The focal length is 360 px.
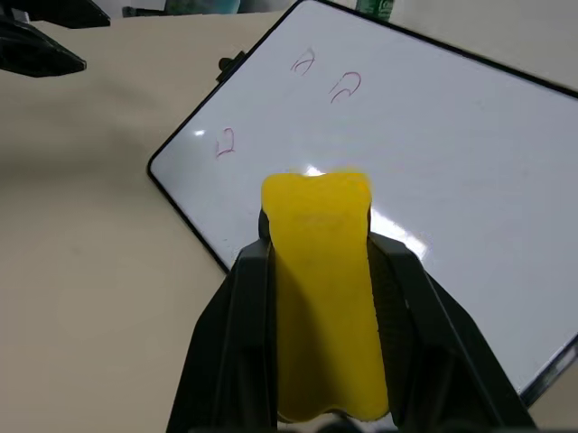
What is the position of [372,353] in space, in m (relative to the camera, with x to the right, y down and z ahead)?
(0.020, 0.031, 0.081)

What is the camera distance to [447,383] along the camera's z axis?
0.203 feet

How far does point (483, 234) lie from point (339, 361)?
0.422 feet

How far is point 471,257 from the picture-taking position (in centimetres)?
17.2

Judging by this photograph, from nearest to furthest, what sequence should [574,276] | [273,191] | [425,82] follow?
[273,191]
[574,276]
[425,82]

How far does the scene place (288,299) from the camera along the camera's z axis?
86mm

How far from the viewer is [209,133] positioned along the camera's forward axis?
278 mm

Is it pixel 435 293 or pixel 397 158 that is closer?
pixel 435 293

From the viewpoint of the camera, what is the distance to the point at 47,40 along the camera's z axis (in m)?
0.178

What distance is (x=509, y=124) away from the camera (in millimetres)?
190

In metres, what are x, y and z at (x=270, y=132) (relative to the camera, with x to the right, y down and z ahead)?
(-0.010, -0.060, 0.255)

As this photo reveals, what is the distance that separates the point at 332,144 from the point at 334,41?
9.0 centimetres

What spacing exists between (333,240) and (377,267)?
0.56 inches

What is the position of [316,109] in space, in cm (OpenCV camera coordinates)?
(2.2, -7.4, 24.6)

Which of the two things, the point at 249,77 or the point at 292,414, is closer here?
the point at 292,414

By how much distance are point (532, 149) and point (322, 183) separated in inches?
5.57

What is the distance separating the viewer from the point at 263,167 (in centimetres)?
24.5

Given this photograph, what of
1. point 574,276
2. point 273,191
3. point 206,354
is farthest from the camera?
point 574,276

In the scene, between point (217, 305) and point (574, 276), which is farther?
point (574, 276)

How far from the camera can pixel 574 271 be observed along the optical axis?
0.505 ft

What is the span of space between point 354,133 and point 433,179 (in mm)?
59

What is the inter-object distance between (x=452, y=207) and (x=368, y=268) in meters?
0.117

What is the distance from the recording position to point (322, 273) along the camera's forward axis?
0.089m
